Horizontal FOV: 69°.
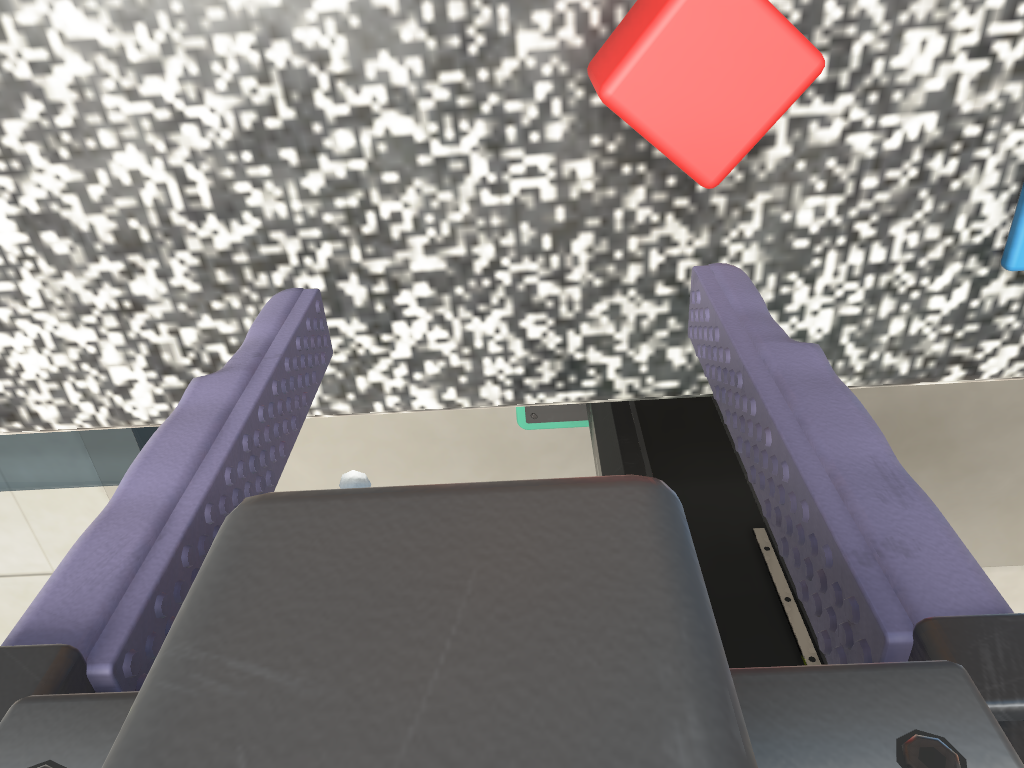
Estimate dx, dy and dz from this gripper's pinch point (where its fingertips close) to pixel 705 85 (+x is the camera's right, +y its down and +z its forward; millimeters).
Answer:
(59, -72, 55)

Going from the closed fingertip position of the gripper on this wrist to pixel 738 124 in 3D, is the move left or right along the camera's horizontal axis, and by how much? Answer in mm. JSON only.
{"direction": "right", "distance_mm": 70}

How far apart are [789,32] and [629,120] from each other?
50 millimetres

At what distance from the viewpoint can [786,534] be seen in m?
0.105

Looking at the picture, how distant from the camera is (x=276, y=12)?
0.846ft

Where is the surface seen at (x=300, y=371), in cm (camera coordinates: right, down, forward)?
(-4.2, -0.2, 14.8)

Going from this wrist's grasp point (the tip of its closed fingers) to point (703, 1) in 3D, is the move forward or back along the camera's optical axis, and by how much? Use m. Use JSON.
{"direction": "forward", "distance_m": 0.043}

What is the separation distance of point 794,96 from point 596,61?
6.7 centimetres

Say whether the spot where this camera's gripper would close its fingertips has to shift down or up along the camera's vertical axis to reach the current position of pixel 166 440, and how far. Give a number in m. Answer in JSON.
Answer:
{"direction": "down", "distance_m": 0.025}

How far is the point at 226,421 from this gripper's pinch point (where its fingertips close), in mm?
69

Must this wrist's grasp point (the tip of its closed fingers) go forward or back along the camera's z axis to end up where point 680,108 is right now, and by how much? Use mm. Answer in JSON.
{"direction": "forward", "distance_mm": 58}

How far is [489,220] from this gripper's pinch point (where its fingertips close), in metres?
0.137

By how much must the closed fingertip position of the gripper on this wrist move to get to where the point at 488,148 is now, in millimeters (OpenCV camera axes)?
(-8, -72, 114)

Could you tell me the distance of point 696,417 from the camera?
2.846ft

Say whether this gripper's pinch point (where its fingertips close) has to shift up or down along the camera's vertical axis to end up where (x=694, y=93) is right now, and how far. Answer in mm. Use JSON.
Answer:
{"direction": "up", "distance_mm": 70}

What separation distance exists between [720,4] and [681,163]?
0.148ft

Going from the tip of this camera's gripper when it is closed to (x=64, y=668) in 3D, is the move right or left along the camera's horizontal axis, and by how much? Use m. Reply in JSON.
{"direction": "left", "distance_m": 0.045}

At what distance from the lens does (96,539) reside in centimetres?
9.7

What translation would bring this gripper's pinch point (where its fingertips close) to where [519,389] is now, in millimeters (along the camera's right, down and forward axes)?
(5, 19, 169)

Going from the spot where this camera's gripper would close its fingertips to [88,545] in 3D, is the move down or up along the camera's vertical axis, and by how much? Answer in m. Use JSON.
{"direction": "down", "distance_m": 0.037}
